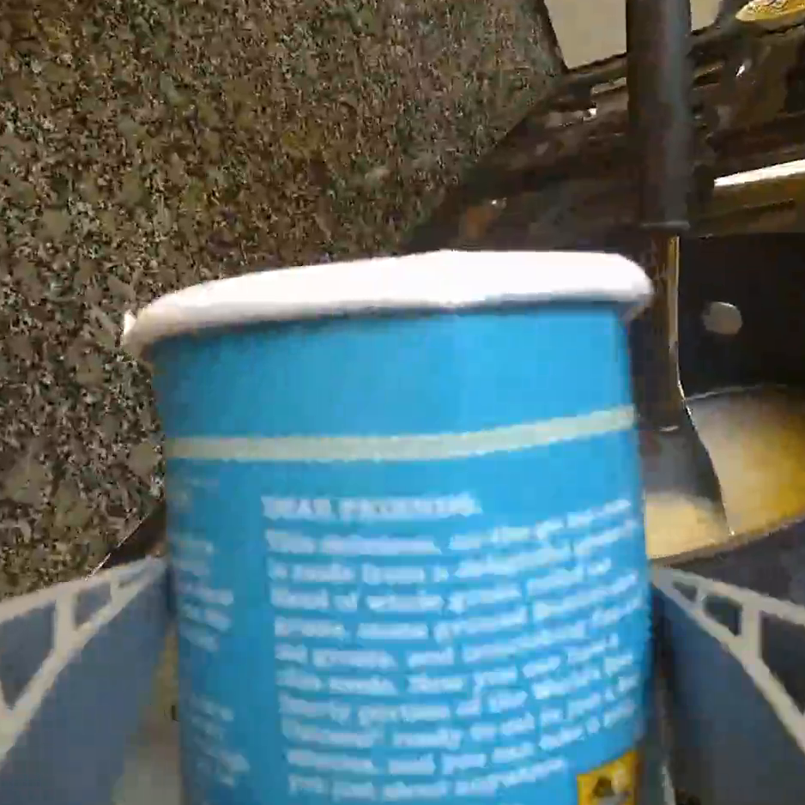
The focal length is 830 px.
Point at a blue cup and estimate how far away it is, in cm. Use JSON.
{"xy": [408, 570], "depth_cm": 8.6}
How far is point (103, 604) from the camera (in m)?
0.096
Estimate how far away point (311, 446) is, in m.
0.088
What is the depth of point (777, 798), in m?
0.076
